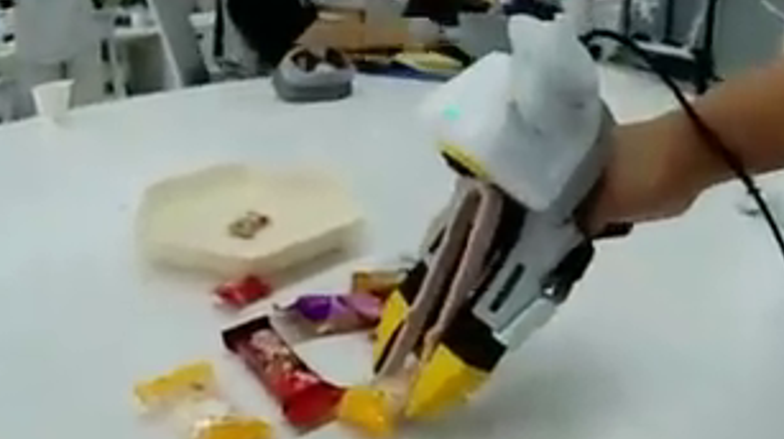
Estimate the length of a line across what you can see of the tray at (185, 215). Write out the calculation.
Actual span ≈ 20.6 cm
Edge pixels: (139, 220), (361, 220)
Apparent span = 361 - 139 = 222 px
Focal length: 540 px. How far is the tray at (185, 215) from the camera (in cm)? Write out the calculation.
Distance from the camera = focal length * actual span / apparent span = 540 * 20.6 / 222 = 50.1 cm
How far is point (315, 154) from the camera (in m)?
0.711
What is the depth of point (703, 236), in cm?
53.2
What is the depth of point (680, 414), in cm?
29.6
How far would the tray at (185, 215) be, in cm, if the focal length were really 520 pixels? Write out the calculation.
Distance from the camera = focal length * actual span / apparent span = 520 * 20.6 / 222 = 48.3 cm
